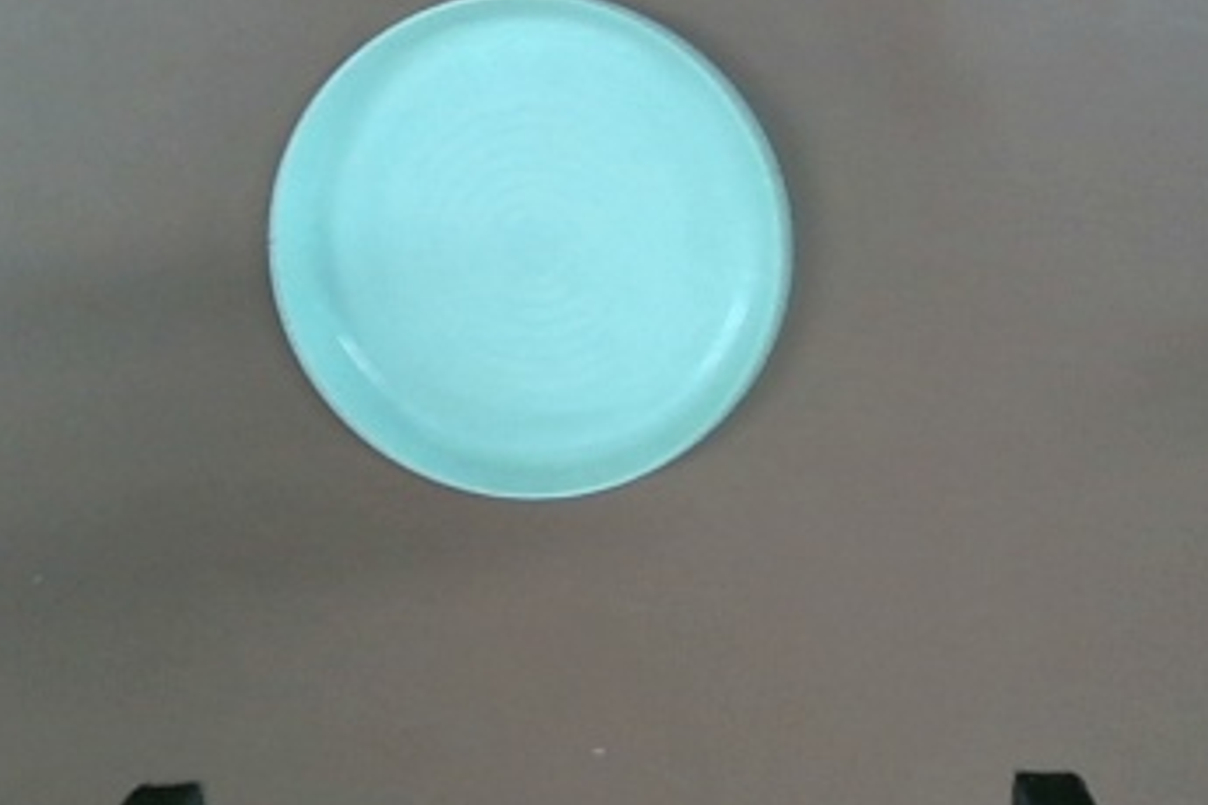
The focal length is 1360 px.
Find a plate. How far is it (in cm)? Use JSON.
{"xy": [533, 232], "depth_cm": 50.3}
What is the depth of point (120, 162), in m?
0.50
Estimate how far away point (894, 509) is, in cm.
52.4
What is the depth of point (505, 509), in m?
0.52
